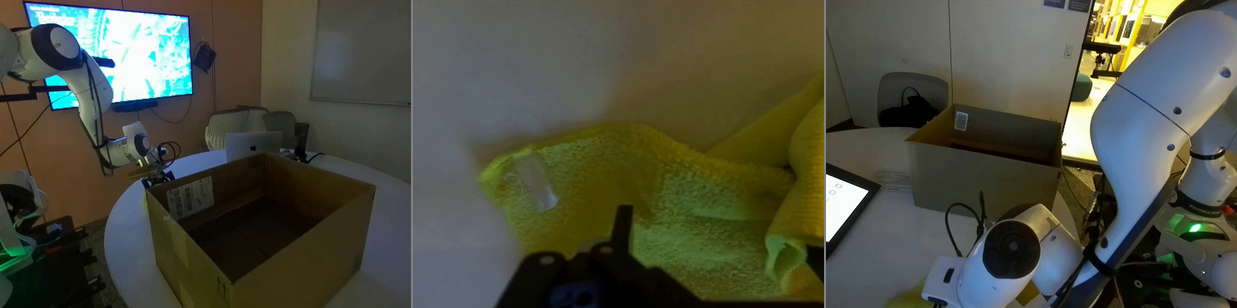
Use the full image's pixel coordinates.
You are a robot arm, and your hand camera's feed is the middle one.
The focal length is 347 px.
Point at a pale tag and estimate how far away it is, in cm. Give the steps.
Position in the image: (537, 181)
Opposite edges: (524, 157), (547, 210)
Size in the image = sqrt((547 - 524)^2 + (210 - 157)^2) = 58 px
Physical size: about 3.9 cm
Depth = focal length * physical size / size in the image = 347 * 3.9 / 58 = 23.3 cm
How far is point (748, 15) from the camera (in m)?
0.160
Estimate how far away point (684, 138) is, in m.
0.194
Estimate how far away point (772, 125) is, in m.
0.173
